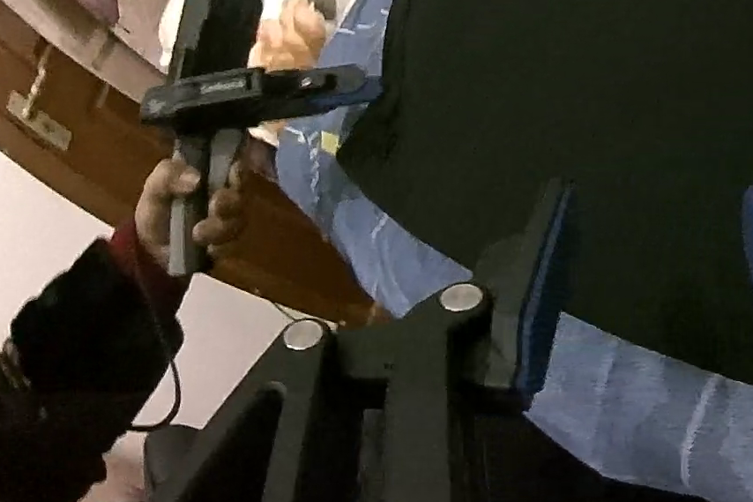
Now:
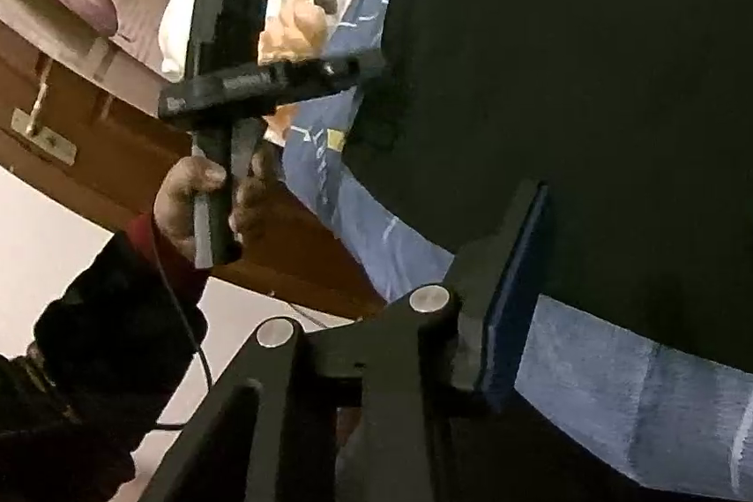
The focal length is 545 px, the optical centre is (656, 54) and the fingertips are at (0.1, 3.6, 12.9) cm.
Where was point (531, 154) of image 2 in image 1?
[523, 160]
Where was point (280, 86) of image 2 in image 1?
[256, 96]
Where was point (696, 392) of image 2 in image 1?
[654, 385]
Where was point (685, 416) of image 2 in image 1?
[644, 408]
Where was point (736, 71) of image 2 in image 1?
[714, 89]
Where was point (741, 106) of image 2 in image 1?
[719, 120]
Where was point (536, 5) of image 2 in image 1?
[528, 23]
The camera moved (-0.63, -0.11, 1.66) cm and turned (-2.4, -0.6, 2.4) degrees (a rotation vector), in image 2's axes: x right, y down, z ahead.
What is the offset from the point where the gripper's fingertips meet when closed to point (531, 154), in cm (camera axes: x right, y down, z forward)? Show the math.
Same point in image 1: (523, 160)
Lens distortion: too large to triangulate
Depth ≈ 22.4 cm
Right of the camera ≈ -5.3 cm
Down from the camera ≈ 4.3 cm
Offset = (right, down, depth) − fingertips = (-5.3, 4.3, 22.4) − (0.1, 3.6, 12.9) = (-5.4, 0.7, 9.5) cm
Between the fingers? no
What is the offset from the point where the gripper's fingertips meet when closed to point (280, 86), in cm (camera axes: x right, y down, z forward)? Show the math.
Same point in image 1: (256, 96)
Lens distortion: too large to triangulate
Depth ≈ 27.1 cm
Right of the camera ≈ -22.6 cm
Down from the camera ≈ 2.0 cm
Offset = (right, down, depth) − fingertips = (-22.6, 2.0, 27.1) − (0.1, 3.6, 12.9) = (-22.7, -1.6, 14.2) cm
Between the fingers? no
